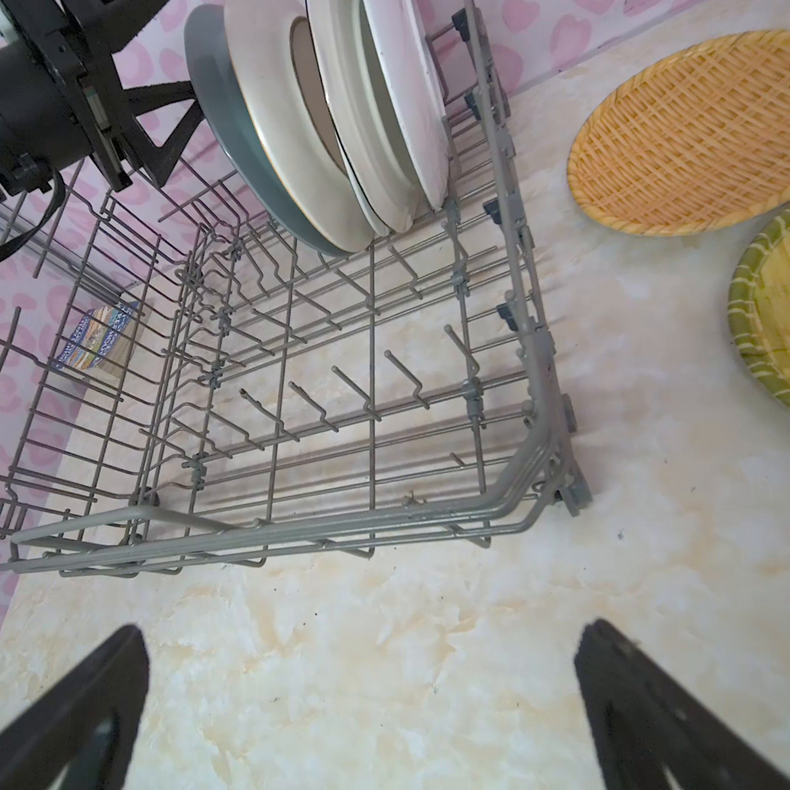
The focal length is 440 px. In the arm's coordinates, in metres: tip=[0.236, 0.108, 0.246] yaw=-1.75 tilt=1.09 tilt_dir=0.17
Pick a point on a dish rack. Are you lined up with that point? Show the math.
Dish rack: pixel (372, 415)
Spot straight below the gripper: (565, 660)
Offset right in the image: about -0.120 m
Offset up in the image: about 0.181 m
Image right, in the arm's axes = (cos(yaw), sin(yaw)) = (cos(-1.75), sin(-1.75)) = (-0.178, -0.984)
Image up, in the arm's axes = (-sin(yaw), cos(yaw)) = (0.984, -0.178)
Move = offset right * image right + offset up * image up = -0.120 * (-0.178, -0.984) + 0.181 * (0.984, -0.178) = (0.199, 0.086) m
Target = tip + move = (0.236, 0.108) + (0.199, 0.086) = (0.435, 0.194) m
Length of the move = sqrt(0.199^2 + 0.086^2) = 0.217 m
Lined up (within 0.02 m)? 0.217 >= 0.02, so no
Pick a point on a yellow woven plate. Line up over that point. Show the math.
Yellow woven plate: pixel (727, 127)
Spot straight below the gripper: (565, 660)
Offset right in the image: about 0.192 m
Offset up in the image: about 0.331 m
Image right, in the arm's axes = (cos(yaw), sin(yaw)) = (cos(-1.75), sin(-1.75)) = (-0.178, -0.984)
Image up, in the arm's axes = (-sin(yaw), cos(yaw)) = (0.984, -0.178)
Move = offset right * image right + offset up * image up = 0.192 * (-0.178, -0.984) + 0.331 * (0.984, -0.178) = (0.292, -0.248) m
Target = tip + move = (0.236, 0.108) + (0.292, -0.248) = (0.528, -0.140) m
Length of the move = sqrt(0.292^2 + (-0.248)^2) = 0.383 m
Already lined up (within 0.02 m)? 0.383 >= 0.02, so no
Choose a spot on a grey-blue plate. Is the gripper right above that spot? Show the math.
Grey-blue plate: pixel (210, 67)
Spot straight below the gripper: (565, 660)
Offset right in the image: about -0.116 m
Offset up in the image: about 0.343 m
Image right, in the arm's axes = (cos(yaw), sin(yaw)) = (cos(-1.75), sin(-1.75)) = (-0.178, -0.984)
Image up, in the arm's axes = (-sin(yaw), cos(yaw)) = (0.984, -0.178)
Move = offset right * image right + offset up * image up = -0.116 * (-0.178, -0.984) + 0.343 * (0.984, -0.178) = (0.358, 0.053) m
Target = tip + move = (0.236, 0.108) + (0.358, 0.053) = (0.594, 0.161) m
Length of the move = sqrt(0.358^2 + 0.053^2) = 0.362 m
Lined up (within 0.02 m)? 0.362 >= 0.02, so no
